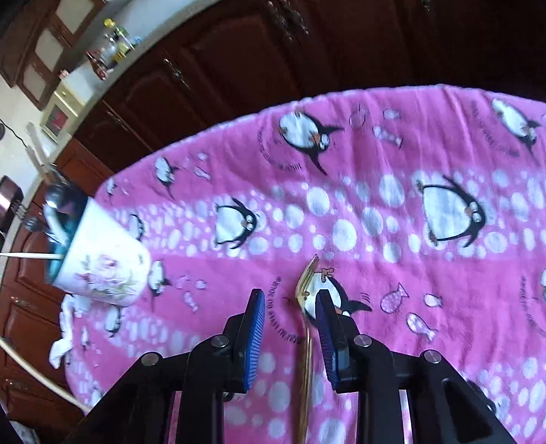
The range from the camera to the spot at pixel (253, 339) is 3.1 in.
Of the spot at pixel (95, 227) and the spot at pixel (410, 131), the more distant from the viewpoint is the spot at pixel (95, 227).
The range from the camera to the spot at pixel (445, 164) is 5.2 in.
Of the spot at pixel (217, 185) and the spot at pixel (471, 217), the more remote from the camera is the spot at pixel (217, 185).
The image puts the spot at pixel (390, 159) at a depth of 6.1 in.
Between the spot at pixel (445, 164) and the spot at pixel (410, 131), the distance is 1.5 in.
